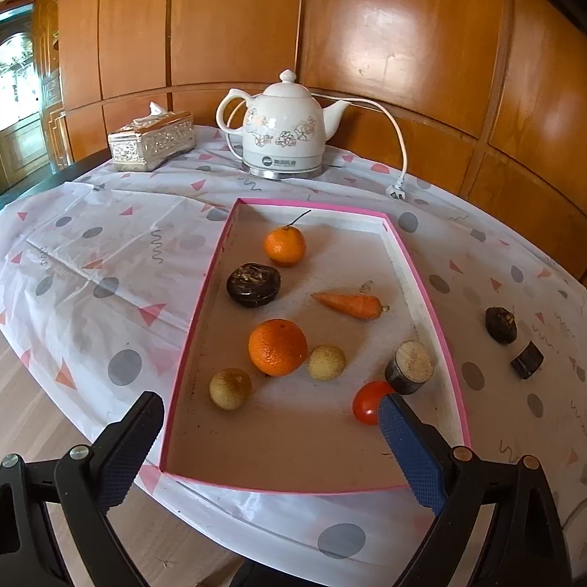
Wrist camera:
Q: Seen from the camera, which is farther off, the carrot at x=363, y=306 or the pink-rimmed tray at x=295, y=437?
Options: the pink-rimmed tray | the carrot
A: the carrot
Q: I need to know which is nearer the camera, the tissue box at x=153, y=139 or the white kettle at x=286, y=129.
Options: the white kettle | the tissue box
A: the white kettle
